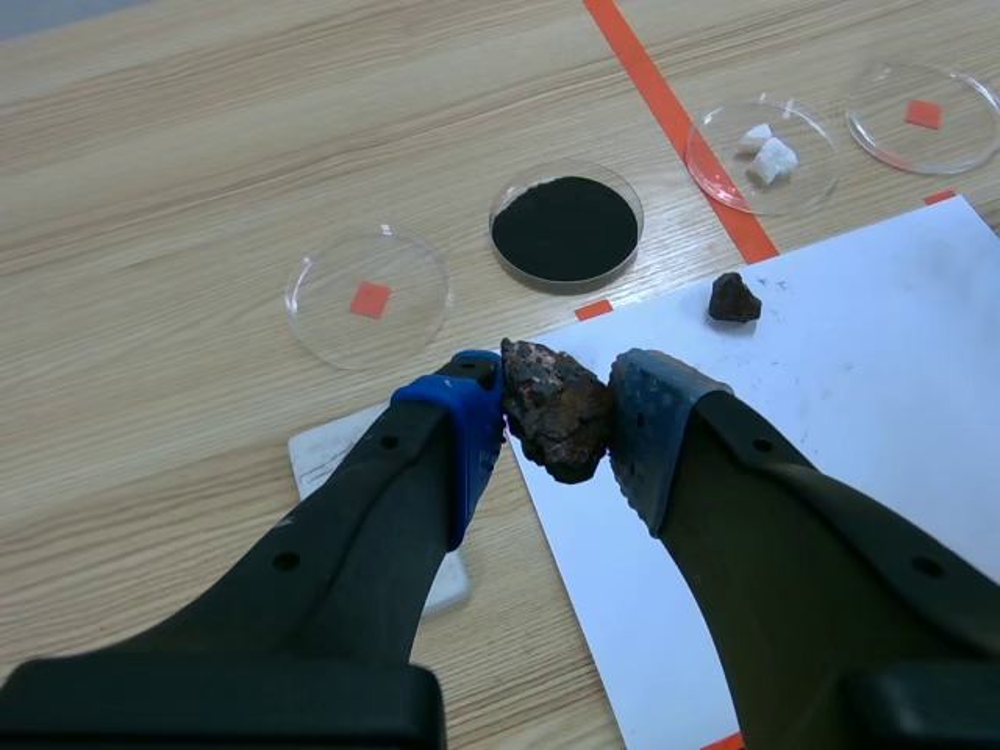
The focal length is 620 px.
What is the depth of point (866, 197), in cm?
36.0
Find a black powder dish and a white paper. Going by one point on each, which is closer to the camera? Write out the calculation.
Black powder dish: at (564, 233), depth ≈ 35.7 cm
White paper: at (869, 360), depth ≈ 31.5 cm
Comparison: 31.5 < 35.7
Answer: white paper
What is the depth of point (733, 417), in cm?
10.8
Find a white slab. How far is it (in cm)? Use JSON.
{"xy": [317, 452], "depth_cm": 30.1}
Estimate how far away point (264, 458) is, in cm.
31.2
